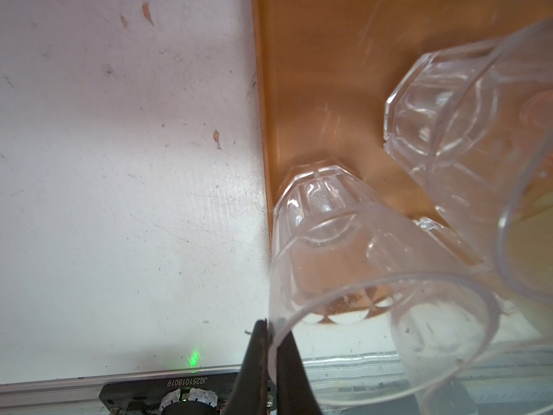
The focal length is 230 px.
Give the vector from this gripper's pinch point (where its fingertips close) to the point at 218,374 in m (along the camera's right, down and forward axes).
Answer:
(-0.063, 0.127, 0.170)

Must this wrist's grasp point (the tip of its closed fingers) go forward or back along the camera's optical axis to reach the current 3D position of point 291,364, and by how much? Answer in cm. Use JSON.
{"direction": "back", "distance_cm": 2.4}

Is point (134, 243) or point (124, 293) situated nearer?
point (134, 243)

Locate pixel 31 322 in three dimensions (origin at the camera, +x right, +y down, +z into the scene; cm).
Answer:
(-22.5, 9.8, 20.8)

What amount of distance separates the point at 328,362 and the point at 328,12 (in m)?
0.30

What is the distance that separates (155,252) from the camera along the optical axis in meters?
0.18

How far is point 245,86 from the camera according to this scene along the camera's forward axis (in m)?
0.13

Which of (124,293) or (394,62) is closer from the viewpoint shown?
(394,62)

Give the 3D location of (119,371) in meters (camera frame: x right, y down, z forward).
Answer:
(-0.174, 0.169, 0.253)

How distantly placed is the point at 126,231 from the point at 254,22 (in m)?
0.15

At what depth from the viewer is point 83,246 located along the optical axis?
171 millimetres

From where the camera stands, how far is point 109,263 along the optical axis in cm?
18.1

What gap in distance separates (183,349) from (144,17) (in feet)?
0.86

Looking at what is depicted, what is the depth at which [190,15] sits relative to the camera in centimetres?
11.1

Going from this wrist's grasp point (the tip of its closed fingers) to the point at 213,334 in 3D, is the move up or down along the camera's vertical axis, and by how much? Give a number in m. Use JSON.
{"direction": "down", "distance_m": 0.068}

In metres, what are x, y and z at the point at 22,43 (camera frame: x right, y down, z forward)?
(-0.127, -0.077, 0.111)

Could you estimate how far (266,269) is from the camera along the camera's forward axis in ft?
0.63

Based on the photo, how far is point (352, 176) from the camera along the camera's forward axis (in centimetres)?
15.2

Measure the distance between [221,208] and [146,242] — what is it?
65mm

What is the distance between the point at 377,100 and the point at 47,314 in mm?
309

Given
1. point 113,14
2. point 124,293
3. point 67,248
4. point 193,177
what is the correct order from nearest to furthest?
point 113,14 → point 193,177 → point 67,248 → point 124,293

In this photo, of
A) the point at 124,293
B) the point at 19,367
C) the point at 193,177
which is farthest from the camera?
the point at 19,367

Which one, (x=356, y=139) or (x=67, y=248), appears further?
(x=67, y=248)

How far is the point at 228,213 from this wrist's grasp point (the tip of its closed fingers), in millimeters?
90

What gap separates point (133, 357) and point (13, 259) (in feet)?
0.46

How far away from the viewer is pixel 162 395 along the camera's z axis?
0.25 m

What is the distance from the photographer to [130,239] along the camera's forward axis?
17.1 centimetres
